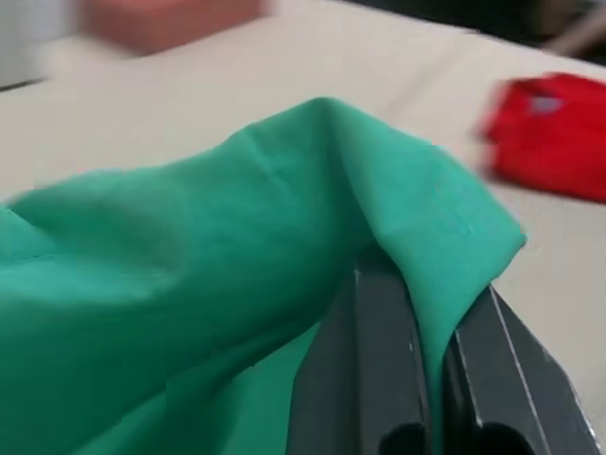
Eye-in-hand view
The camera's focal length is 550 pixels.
For this image, determine the depth of pixel x=455, y=264. Report lengths in cm.
=> Measured from the camera, pixel x=455, y=264 is 7.3 centimeters away.
i need the depth for pixel x=249, y=244
Report lengths in cm.
=> The depth at pixel x=249, y=244 is 10.0 centimeters.
how far is pixel x=249, y=244 from pixel x=228, y=194 in real life
Report lengths in cm.
=> A straight line from pixel x=228, y=194 to pixel x=249, y=244 would be 1.1 centimeters long.
